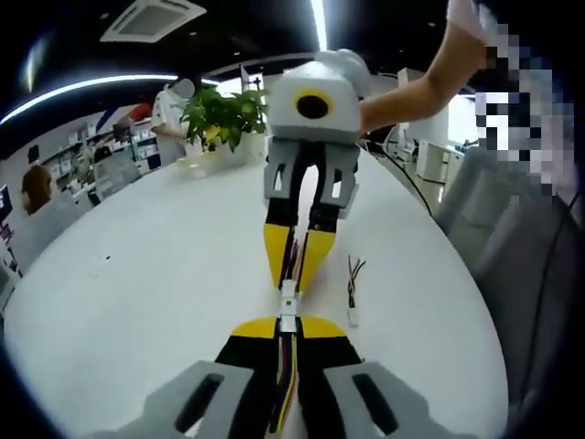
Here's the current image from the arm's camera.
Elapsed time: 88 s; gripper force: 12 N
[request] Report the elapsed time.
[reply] 88 s
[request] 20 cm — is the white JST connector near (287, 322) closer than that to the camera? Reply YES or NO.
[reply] YES.
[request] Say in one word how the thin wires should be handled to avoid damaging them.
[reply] Gently
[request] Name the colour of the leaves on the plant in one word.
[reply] Green
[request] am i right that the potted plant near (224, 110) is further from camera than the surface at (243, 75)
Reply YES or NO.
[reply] NO.
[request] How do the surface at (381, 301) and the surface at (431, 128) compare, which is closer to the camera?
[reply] The surface at (381, 301).
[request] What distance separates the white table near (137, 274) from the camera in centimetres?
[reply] About 20.7 cm.
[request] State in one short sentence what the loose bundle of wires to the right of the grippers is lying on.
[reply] The loose bundle of wires is lying on the white table.
